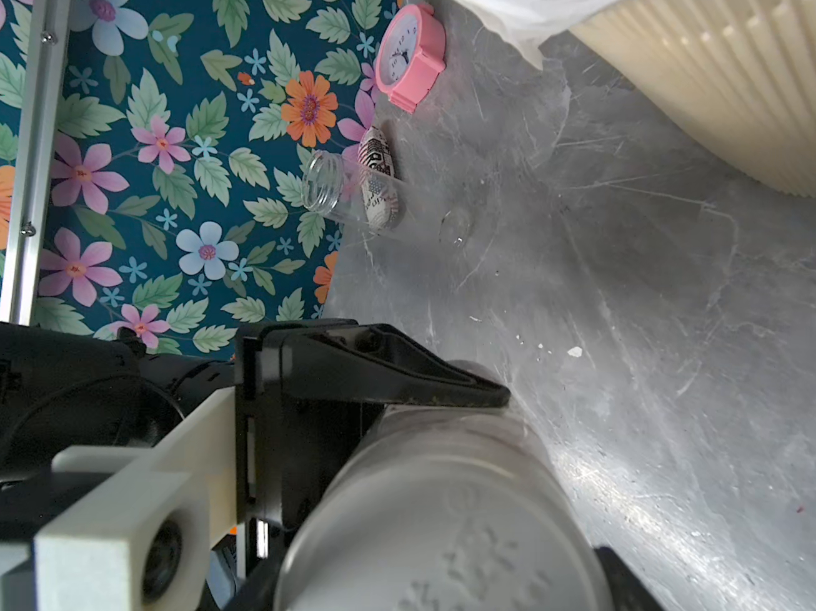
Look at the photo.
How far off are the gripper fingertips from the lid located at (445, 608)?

Roughly 2.3 centimetres.

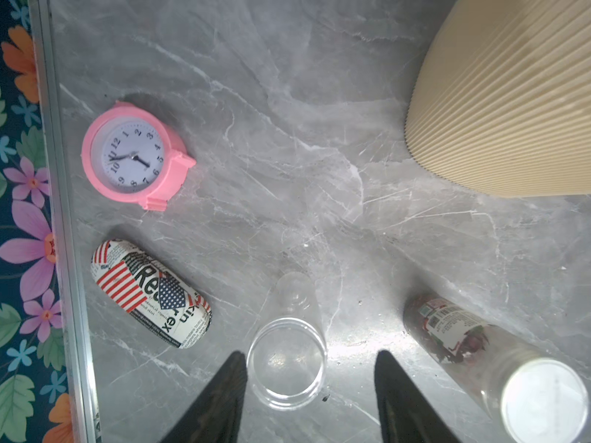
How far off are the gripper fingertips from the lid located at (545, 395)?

Roughly 18.8 centimetres.

